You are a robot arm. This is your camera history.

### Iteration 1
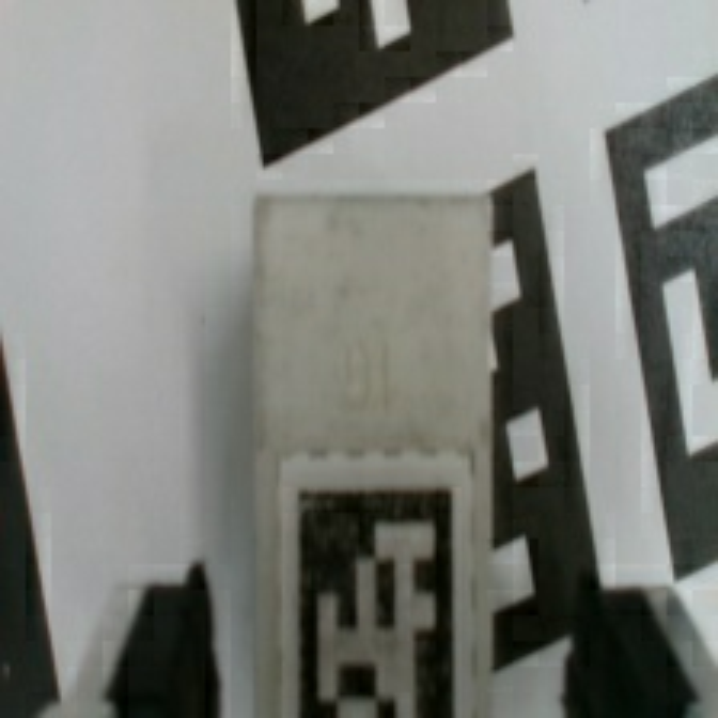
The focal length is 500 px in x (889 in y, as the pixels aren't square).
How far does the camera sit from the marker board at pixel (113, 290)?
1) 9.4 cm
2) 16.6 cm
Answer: 1

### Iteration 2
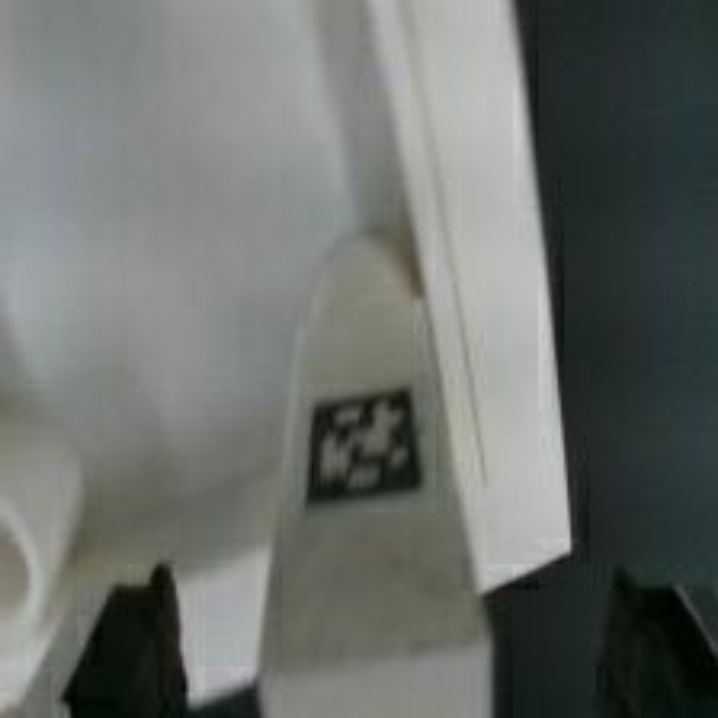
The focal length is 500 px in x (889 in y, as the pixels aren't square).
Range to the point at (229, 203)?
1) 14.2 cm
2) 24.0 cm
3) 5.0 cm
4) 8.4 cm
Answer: 1
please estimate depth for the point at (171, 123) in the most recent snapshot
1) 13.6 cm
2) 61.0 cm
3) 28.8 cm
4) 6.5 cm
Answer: 1

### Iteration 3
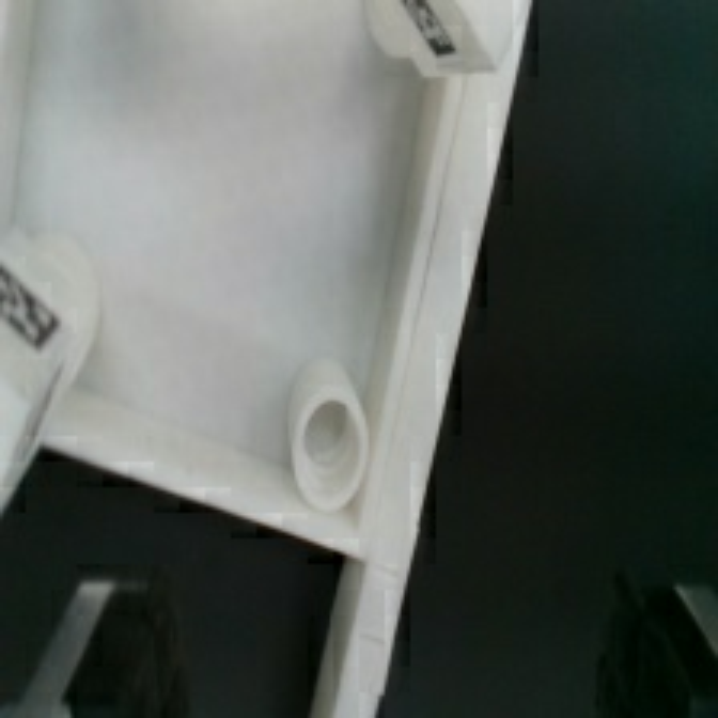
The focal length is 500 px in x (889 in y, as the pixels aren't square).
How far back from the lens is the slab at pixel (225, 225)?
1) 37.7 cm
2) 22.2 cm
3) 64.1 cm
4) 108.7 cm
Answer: 2
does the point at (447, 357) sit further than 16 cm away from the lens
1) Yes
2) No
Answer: 1
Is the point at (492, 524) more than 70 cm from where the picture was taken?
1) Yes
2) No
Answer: 2
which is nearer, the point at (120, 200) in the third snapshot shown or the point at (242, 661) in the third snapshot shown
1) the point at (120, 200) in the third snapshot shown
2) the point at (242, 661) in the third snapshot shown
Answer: 1
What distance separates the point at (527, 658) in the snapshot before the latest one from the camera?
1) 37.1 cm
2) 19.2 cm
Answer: 2
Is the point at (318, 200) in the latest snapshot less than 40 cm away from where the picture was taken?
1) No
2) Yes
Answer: 2
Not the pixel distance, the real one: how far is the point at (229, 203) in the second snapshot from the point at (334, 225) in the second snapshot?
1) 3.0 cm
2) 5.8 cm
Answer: 1
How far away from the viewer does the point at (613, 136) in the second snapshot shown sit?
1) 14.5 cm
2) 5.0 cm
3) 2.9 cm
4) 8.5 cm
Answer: 1
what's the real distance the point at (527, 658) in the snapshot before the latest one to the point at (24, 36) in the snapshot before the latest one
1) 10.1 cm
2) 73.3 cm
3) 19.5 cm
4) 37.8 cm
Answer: 3
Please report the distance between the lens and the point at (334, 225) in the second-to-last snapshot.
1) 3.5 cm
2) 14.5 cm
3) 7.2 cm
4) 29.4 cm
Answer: 2
